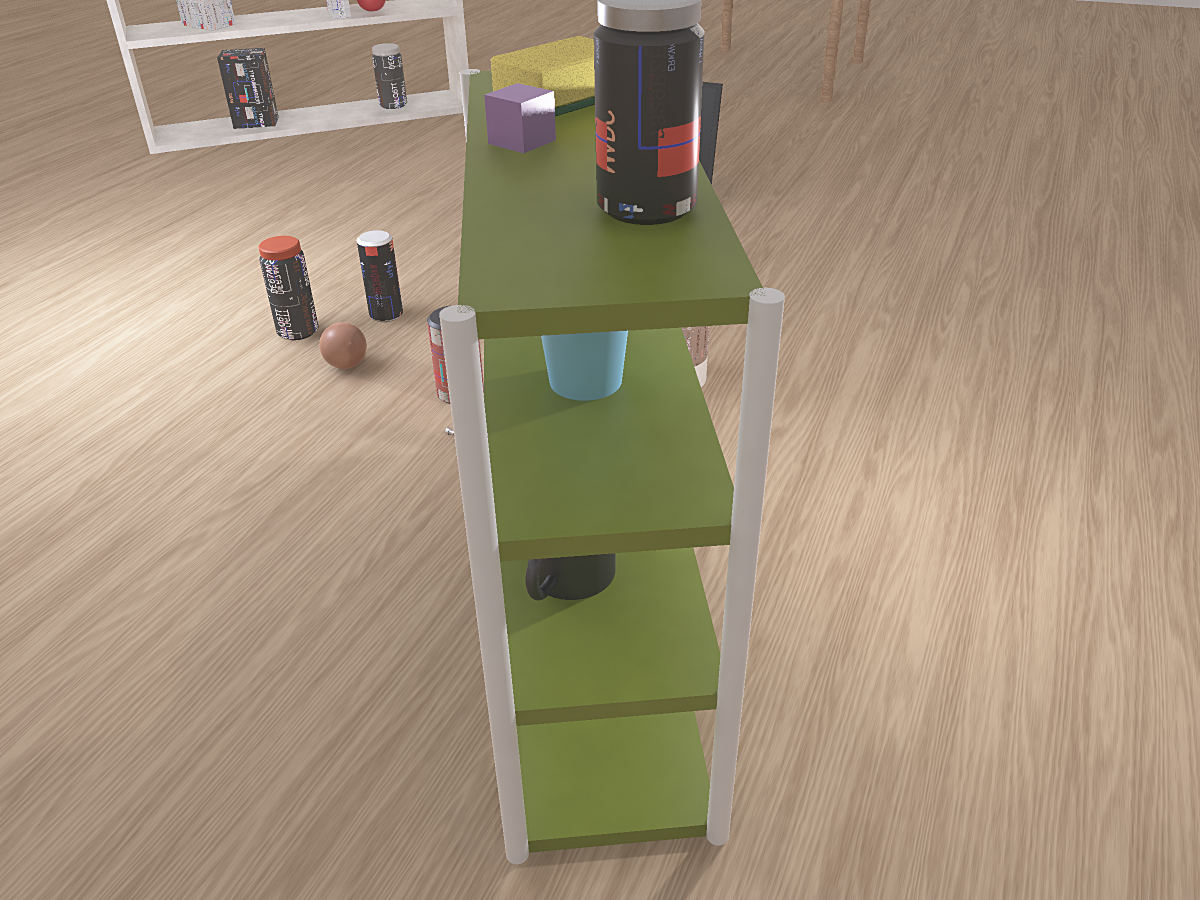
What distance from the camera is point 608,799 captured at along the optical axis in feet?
2.726

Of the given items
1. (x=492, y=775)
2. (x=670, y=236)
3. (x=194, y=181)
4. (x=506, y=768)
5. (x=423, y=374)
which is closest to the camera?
(x=670, y=236)

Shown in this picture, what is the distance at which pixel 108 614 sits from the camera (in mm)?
1040

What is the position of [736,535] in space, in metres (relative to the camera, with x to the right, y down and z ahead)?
(0.086, 0.054, 0.621)

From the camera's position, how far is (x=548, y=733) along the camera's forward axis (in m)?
0.887

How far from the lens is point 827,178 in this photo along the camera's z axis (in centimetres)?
202.6

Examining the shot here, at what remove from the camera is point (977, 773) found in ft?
2.838

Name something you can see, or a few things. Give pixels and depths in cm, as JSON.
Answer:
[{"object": "ball", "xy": [343, 345], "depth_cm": 139.6}]

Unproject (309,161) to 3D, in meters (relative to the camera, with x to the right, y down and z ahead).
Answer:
(-0.632, -0.628, 2.155)

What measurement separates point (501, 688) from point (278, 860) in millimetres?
290

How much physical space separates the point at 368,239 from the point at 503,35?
72.12 inches

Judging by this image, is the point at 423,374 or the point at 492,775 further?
the point at 423,374

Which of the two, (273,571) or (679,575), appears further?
(273,571)

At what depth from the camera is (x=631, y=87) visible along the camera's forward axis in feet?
1.831

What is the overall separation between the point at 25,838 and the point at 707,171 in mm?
1504

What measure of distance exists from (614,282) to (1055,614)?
27.93 inches

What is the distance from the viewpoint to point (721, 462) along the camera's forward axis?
0.678m

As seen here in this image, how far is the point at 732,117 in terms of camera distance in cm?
235.8
